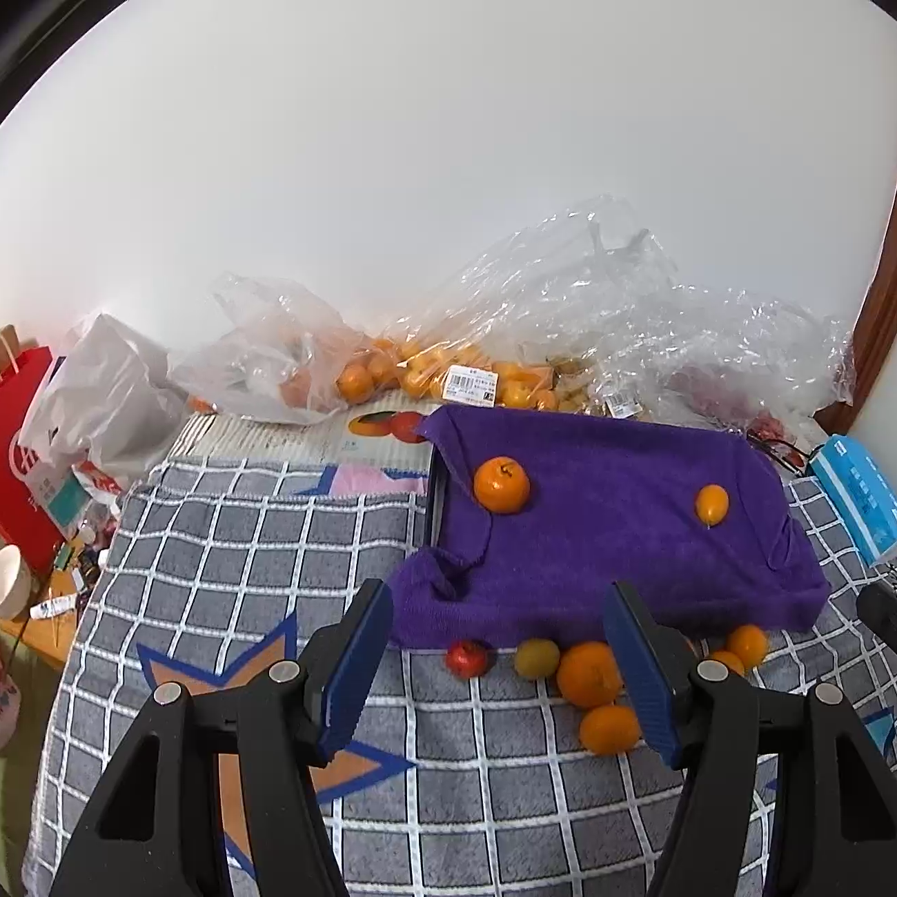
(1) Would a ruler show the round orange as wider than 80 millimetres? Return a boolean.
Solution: False
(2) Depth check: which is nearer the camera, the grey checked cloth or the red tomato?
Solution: The red tomato
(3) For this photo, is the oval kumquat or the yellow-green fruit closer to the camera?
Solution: The yellow-green fruit
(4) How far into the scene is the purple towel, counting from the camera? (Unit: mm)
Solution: About 350 millimetres
